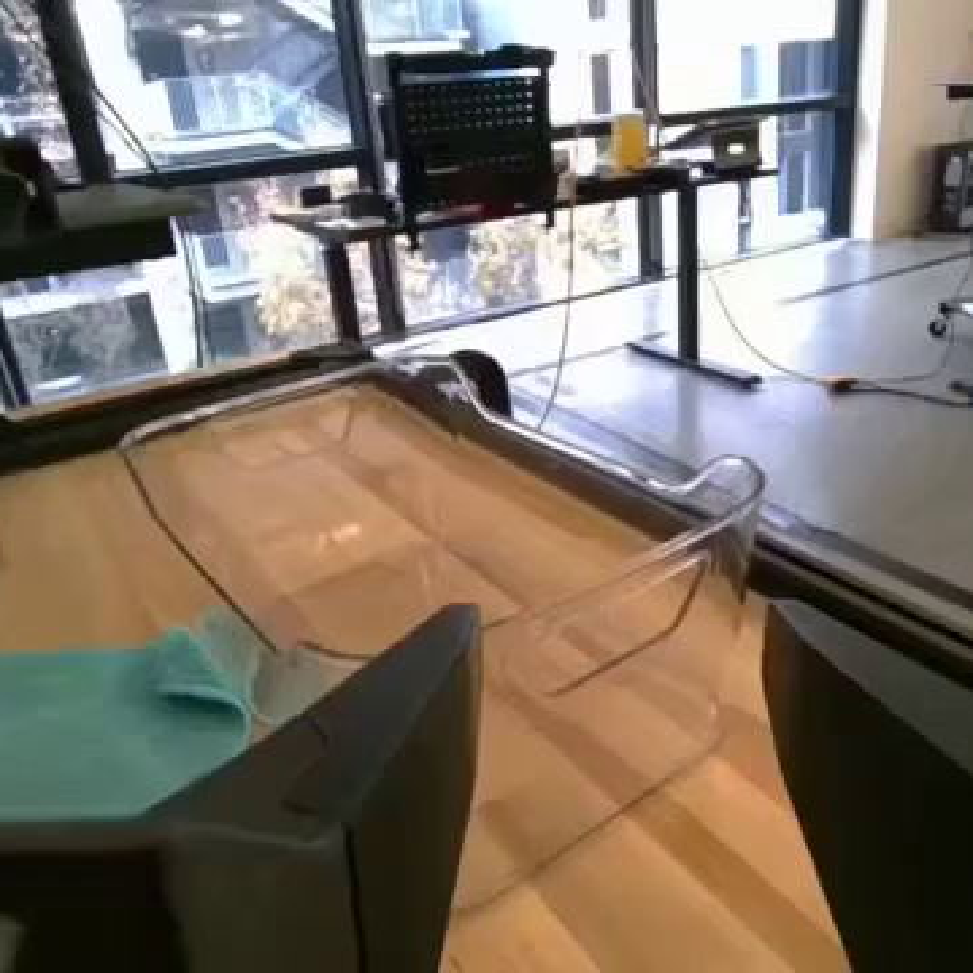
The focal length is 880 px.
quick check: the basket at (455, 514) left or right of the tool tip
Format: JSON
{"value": "left"}
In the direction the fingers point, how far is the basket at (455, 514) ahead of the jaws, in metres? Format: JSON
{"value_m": 0.39}
